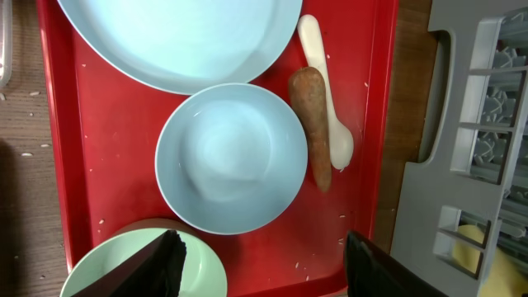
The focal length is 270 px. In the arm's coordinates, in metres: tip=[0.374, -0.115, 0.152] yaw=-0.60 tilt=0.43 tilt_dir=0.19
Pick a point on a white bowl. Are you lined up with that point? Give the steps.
White bowl: pixel (231, 157)
Going straight down, the gripper lands at: (209, 160)
Offset right in the picture ≈ 0.021 m
Offset up in the picture ≈ 0.002 m
Picture right, in the arm's axes = (cos(yaw), sin(yaw)) = (cos(-0.60), sin(-0.60)) = (0.825, -0.565)
Picture up, in the arm's axes = (-sin(yaw), cos(yaw)) = (0.565, 0.825)
Move = offset right * picture right + offset up * picture up = 0.021 * (0.825, -0.565) + 0.002 * (0.565, 0.825) = (0.018, -0.010) m
Target = tip + move = (0.374, -0.115) + (0.018, -0.010) = (0.392, -0.125) m
Distance to move = sqrt(0.018^2 + (-0.010)^2) = 0.021 m
Lined up (within 0.02 m)? 0.021 >= 0.02, so no
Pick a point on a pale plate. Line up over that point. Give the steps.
Pale plate: pixel (177, 41)
Going straight down, the gripper lands at: (209, 160)
Offset right in the picture ≈ -0.024 m
Offset up in the picture ≈ 0.101 m
Picture right, in the arm's axes = (cos(yaw), sin(yaw)) = (cos(-0.60), sin(-0.60)) = (0.825, -0.565)
Picture up, in the arm's axes = (-sin(yaw), cos(yaw)) = (0.565, 0.825)
Move = offset right * picture right + offset up * picture up = -0.024 * (0.825, -0.565) + 0.101 * (0.565, 0.825) = (0.037, 0.097) m
Target = tip + move = (0.374, -0.115) + (0.037, 0.097) = (0.411, -0.018) m
Distance to move = sqrt(0.037^2 + 0.097^2) = 0.104 m
Already lined up (within 0.02 m)? 0.104 >= 0.02, so no
